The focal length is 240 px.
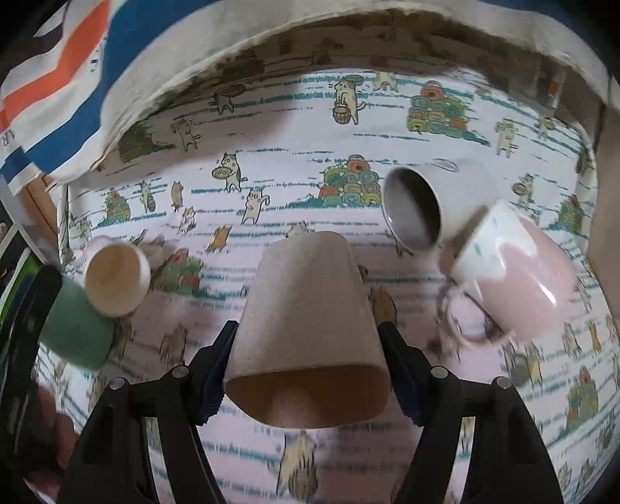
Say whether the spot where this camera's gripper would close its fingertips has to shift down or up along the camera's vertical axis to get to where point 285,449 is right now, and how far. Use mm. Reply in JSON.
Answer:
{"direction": "down", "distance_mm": 86}

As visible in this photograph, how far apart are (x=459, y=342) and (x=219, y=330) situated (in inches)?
7.66

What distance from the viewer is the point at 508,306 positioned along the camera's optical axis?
0.389 ft

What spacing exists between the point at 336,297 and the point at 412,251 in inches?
5.73

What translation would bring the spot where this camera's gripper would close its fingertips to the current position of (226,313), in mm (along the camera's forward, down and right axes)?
(65, 9, -73)

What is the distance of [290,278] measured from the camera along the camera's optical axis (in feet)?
0.36

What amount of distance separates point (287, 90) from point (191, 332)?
9.85 inches

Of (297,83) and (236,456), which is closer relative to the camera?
(236,456)

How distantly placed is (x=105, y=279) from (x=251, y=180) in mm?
227

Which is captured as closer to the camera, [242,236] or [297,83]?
[297,83]

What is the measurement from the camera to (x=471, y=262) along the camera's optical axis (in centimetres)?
13.6

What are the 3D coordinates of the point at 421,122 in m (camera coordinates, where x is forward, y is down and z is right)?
(0.201, -0.148, 0.118)

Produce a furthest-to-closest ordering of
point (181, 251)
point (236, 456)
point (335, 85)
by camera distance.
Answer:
1. point (181, 251)
2. point (335, 85)
3. point (236, 456)

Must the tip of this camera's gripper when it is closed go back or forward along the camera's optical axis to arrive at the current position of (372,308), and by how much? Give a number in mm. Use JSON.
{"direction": "forward", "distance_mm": 55}

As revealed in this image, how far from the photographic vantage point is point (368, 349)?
0.08m

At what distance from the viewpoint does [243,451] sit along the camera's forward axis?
11.9 cm

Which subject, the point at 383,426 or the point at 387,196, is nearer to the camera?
the point at 383,426

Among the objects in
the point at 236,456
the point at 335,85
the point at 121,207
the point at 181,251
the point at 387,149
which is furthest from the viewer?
the point at 121,207

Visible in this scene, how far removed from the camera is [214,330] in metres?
0.18

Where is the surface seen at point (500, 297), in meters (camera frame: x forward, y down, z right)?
(0.123, 0.024, 0.130)

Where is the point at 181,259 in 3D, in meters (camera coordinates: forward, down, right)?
(0.244, -0.002, -0.146)

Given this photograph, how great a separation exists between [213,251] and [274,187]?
0.11 meters

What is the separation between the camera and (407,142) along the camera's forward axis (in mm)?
221

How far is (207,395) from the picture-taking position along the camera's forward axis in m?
0.07

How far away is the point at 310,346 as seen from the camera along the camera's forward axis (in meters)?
0.08

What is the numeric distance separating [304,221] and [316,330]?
0.627ft

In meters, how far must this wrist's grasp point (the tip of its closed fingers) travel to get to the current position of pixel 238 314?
0.09
